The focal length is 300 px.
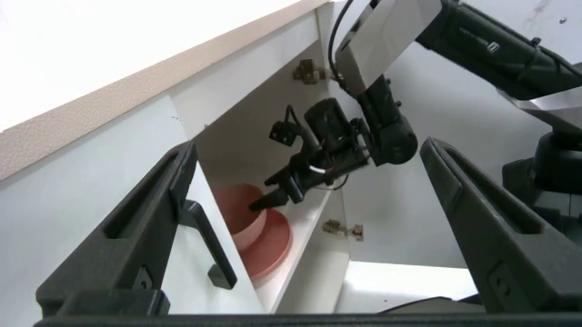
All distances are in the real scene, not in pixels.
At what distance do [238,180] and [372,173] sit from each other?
0.313 meters

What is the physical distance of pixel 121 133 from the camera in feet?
0.562

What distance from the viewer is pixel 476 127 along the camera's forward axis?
1.852 feet

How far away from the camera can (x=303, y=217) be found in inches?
22.37

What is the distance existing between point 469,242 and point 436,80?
1.692 feet

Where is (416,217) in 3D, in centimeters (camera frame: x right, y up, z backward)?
(29.8, -11.5, -70.0)

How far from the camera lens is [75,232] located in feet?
0.493

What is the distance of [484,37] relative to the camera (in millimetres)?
372

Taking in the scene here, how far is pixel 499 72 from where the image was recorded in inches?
15.38

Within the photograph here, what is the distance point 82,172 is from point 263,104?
52.0cm

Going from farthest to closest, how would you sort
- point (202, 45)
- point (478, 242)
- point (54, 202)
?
point (202, 45)
point (54, 202)
point (478, 242)

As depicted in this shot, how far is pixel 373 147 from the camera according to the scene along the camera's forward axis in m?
0.469

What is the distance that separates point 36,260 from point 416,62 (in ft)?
1.859

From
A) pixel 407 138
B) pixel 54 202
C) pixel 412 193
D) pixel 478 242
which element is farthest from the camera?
pixel 412 193

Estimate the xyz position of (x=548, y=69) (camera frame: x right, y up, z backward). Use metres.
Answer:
(0.332, 0.128, -0.378)

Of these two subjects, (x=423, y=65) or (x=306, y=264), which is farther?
(x=306, y=264)

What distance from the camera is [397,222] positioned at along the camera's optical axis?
28.24 inches

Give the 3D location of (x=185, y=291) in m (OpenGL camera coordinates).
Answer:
(-0.082, -0.096, -0.233)

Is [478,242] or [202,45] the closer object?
[478,242]

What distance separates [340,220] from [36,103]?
0.688 meters

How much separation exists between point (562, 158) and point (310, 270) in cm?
57.4

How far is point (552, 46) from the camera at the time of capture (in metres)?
0.479

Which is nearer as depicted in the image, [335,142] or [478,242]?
[478,242]
